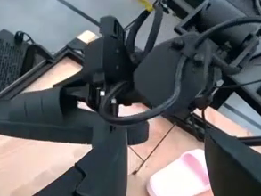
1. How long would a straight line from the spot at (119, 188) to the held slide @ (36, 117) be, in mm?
314 millimetres
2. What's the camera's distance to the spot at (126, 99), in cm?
34.4 centimetres
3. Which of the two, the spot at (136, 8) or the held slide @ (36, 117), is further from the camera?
The spot at (136, 8)
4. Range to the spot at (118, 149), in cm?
8.6 centimetres
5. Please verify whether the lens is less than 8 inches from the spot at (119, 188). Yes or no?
Yes
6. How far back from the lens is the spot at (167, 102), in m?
0.247 metres
